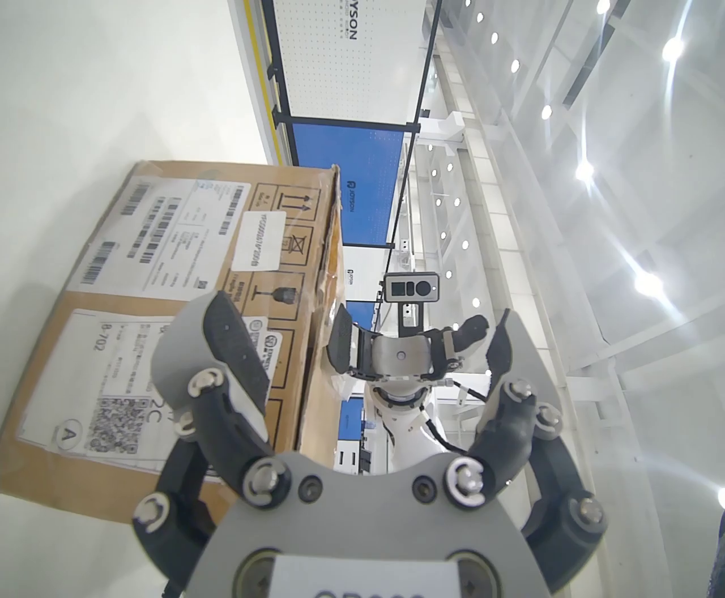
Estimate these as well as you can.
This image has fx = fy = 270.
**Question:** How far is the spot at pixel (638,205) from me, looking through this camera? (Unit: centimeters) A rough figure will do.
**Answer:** Close to 372 cm.

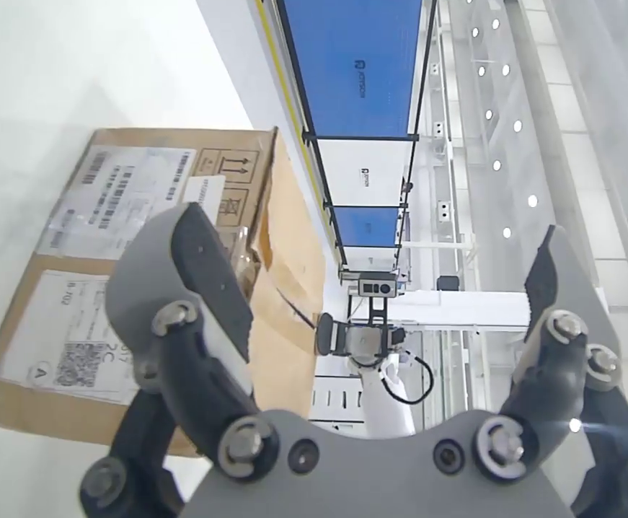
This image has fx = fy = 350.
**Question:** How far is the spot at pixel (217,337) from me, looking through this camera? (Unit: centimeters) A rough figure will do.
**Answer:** Close to 9 cm.

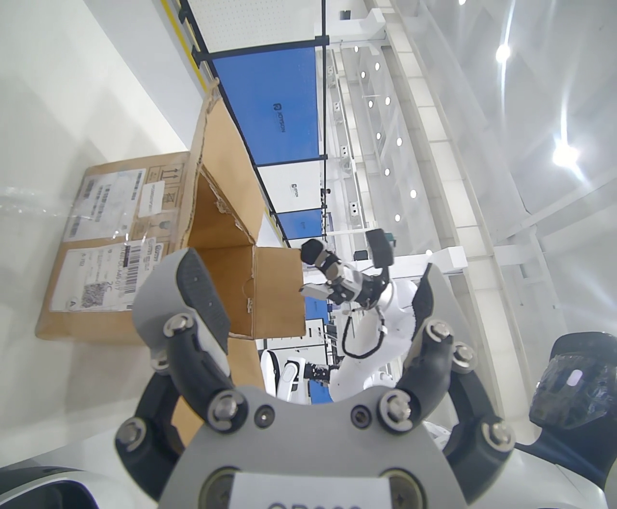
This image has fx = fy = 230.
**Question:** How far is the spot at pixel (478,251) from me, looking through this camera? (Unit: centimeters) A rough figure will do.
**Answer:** Close to 457 cm.

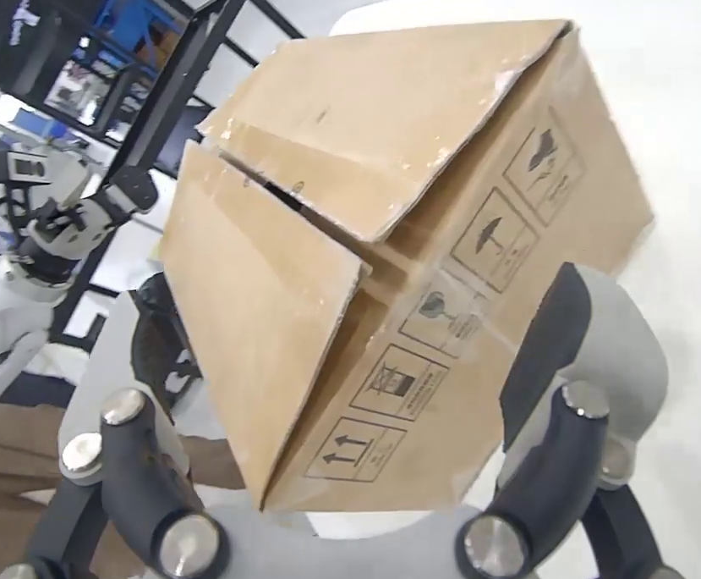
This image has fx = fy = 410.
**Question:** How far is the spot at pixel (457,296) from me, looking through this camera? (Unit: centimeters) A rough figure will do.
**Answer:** Close to 18 cm.

